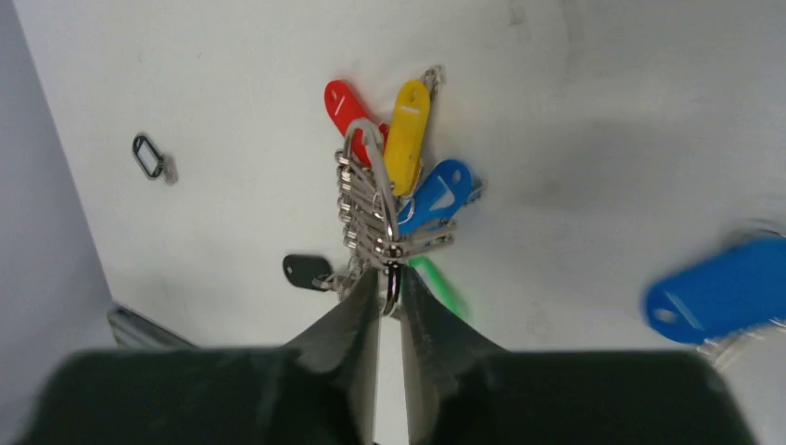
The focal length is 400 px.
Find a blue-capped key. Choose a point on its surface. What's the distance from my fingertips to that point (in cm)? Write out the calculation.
Where the fingertips would meet: pixel (390, 274), depth ≈ 14.9 cm
Blue-capped key: pixel (718, 298), depth ≈ 11.9 cm
Forward = object depth - fingertip depth = 11.9 - 14.9 = -3.0 cm
Right of the fingertips ≈ 9.9 cm
Down from the fingertips ≈ 0.4 cm
Distance = √(forward² + right² + down²) = √((-3.0)² + 9.9² + 0.4²) = 10.4 cm
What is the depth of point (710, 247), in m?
0.121
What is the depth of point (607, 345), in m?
0.149
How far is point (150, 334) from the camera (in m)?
0.526
